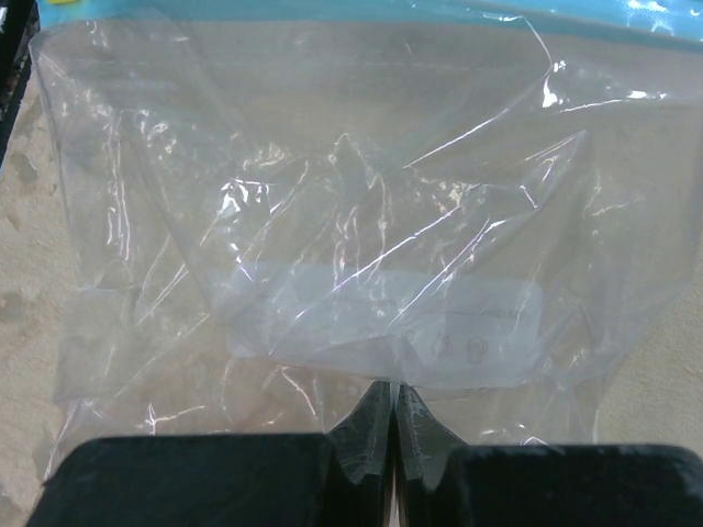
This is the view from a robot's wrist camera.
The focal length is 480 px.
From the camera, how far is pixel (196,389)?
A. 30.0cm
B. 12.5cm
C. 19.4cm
C
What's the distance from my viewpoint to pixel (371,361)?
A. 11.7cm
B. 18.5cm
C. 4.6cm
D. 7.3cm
B
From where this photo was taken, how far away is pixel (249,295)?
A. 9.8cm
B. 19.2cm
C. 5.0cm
B
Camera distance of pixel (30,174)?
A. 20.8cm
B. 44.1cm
A
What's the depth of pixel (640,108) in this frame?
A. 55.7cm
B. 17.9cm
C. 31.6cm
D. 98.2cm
B
